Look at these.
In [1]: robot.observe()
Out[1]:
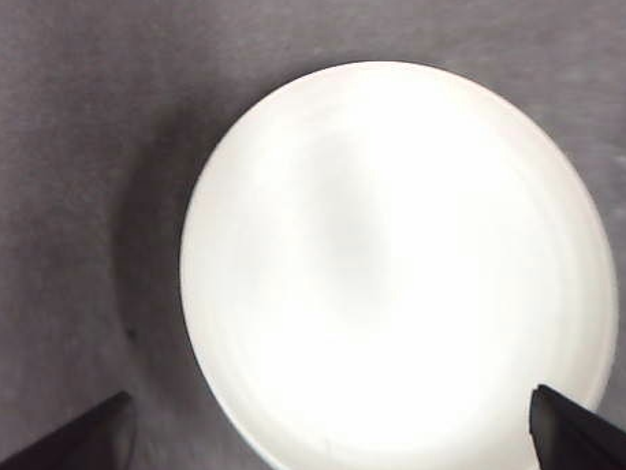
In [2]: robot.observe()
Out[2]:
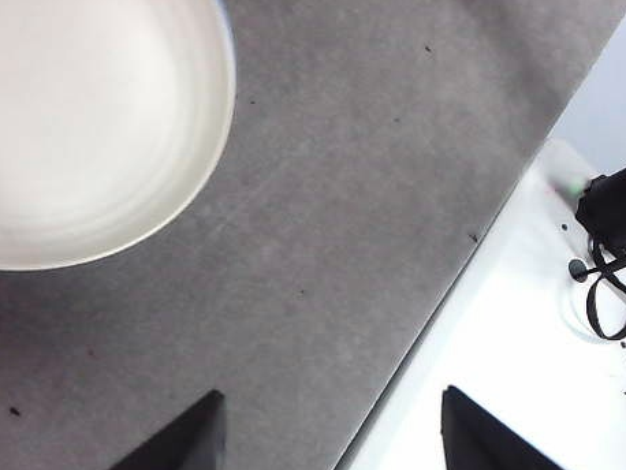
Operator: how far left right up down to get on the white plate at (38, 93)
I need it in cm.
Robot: 13.0 left; 4.3 up
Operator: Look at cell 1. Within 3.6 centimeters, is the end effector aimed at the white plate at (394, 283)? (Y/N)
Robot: N
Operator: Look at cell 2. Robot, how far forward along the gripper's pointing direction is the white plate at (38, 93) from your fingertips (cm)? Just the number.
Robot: 17.4
